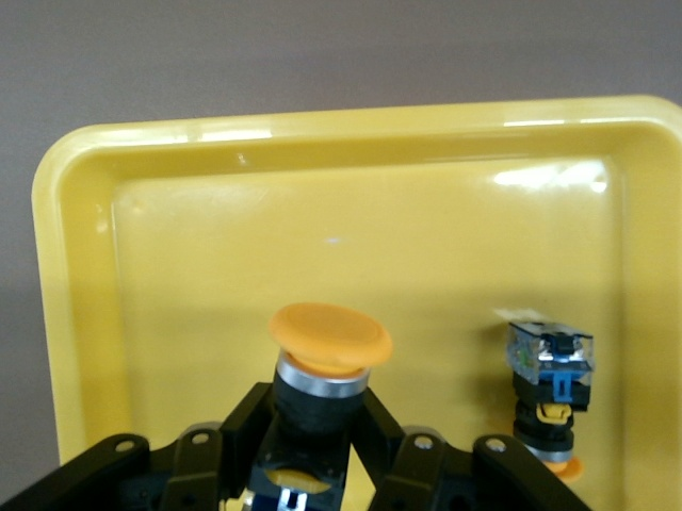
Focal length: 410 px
From this vantage point, how far off is pixel <600, 254>, in mm? Leave out the unit.
Answer: 229
If you stretched a string from pixel <392, 183> straight to pixel <600, 254>, how long would it be, in mm? Leave out the unit.
Answer: 123
Let me know the depth of pixel <586, 260>. (in mm) Leave out the unit.
Answer: 229
What depth would a depth sensor at the camera report for pixel <392, 183>, in mm? Leave out the unit.
Answer: 226
So how far away from us is pixel <438, 177> in this picture, in mm? Leave out the unit.
Answer: 226
